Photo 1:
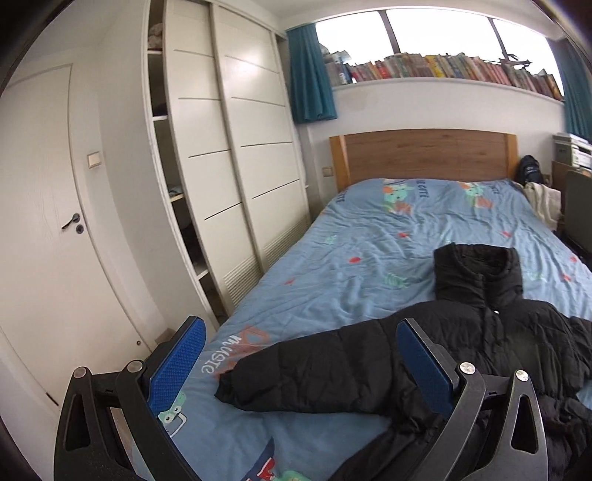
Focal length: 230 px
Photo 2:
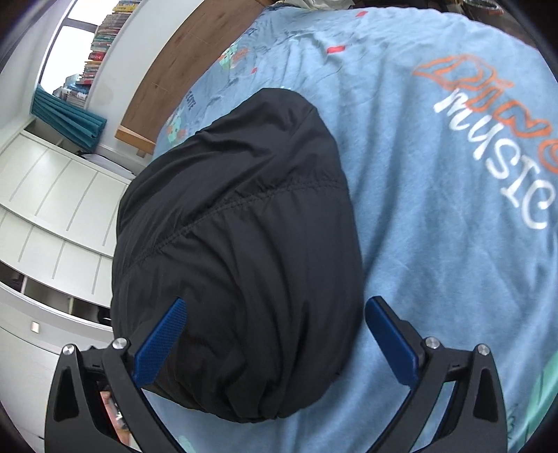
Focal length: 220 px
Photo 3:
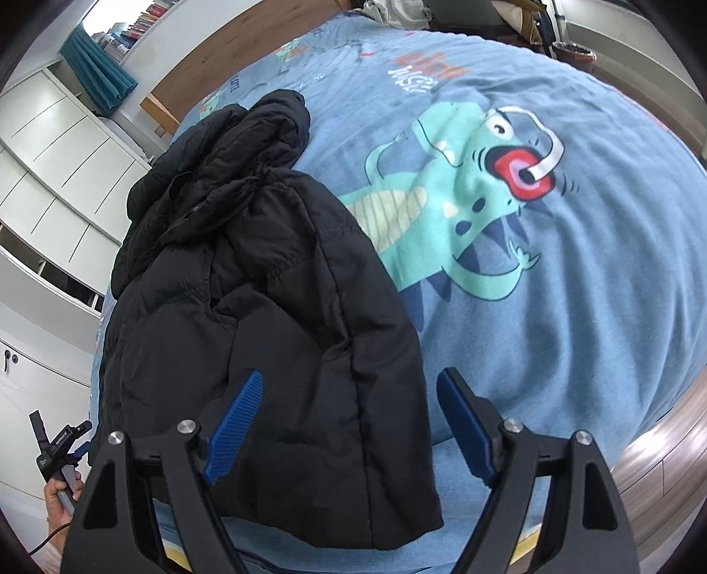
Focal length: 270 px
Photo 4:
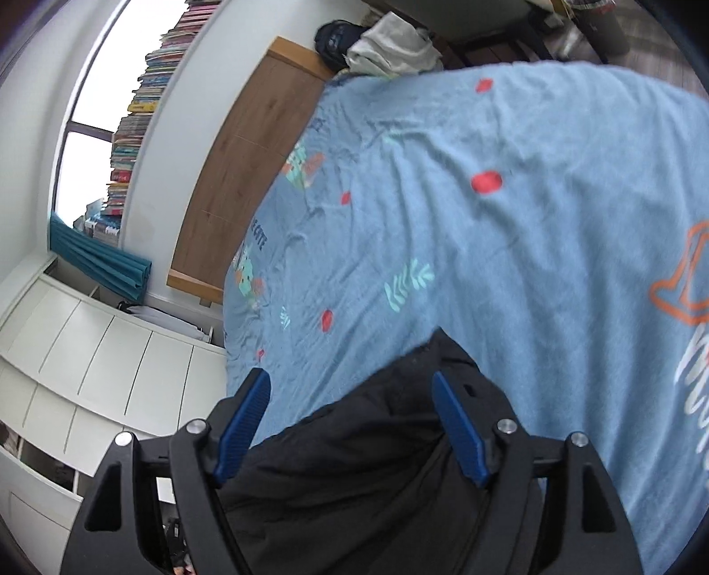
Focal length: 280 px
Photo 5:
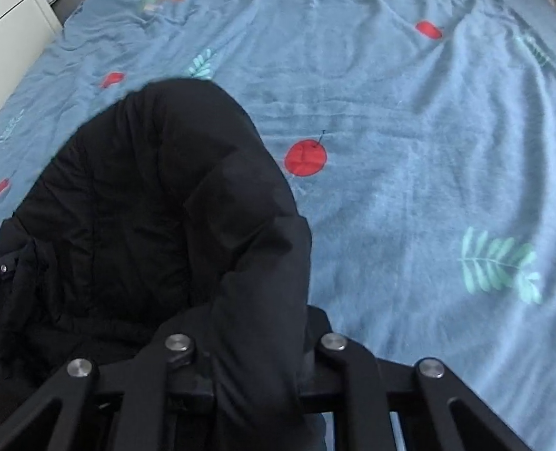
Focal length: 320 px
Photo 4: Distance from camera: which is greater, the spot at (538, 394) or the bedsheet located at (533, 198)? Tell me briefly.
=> I think the bedsheet located at (533, 198).
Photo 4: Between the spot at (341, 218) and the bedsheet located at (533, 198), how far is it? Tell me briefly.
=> The distance is about 45.3 cm.
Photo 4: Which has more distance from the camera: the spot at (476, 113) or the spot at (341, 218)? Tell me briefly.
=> The spot at (341, 218) is the farther one.
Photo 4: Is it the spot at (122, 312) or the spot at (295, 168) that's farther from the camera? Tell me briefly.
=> The spot at (122, 312).
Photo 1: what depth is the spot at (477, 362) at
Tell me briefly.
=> The depth is 30.3 cm.
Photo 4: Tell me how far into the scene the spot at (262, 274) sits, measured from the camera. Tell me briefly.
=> 108.5 cm or so.
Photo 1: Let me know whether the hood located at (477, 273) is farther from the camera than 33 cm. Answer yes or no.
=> yes
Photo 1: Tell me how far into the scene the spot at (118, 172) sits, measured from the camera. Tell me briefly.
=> It's roughly 79.1 cm from the lens.
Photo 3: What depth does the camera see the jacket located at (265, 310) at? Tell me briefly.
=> Estimated at 18.2 cm.
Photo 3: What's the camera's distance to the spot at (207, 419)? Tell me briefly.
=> I'd estimate 7.2 cm.
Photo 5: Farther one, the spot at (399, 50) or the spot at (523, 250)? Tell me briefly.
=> My answer is the spot at (399, 50).
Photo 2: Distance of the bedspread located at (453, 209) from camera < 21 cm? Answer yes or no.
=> yes
